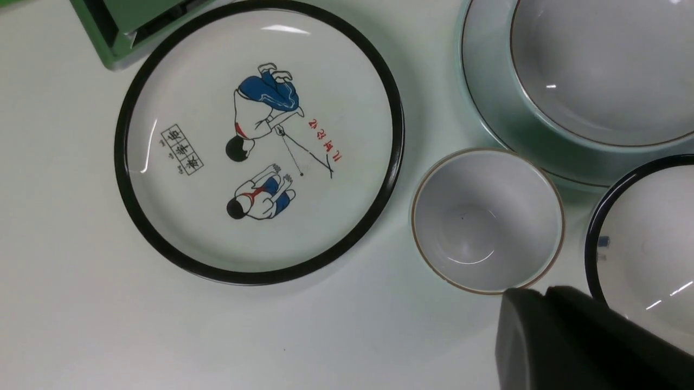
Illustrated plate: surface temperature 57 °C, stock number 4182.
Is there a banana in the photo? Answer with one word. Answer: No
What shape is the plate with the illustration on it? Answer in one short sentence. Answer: The plate is round.
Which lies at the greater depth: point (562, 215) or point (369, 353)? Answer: Point (369, 353) is further away.
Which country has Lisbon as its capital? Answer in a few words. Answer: Portugal
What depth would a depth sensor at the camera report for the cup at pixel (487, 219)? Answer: Its depth is about 30.8 centimeters.
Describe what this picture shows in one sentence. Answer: Several pieces of dishware, including a dark-rimmed plate with a drawing of two figures, sit on a white surface, with part of a green object at the top left and a dark gripper at the bottom right.
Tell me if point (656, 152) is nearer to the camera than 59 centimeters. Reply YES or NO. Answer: YES
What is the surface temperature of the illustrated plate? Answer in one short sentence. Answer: The surface temperature of the illustrated plate is 57 °C.
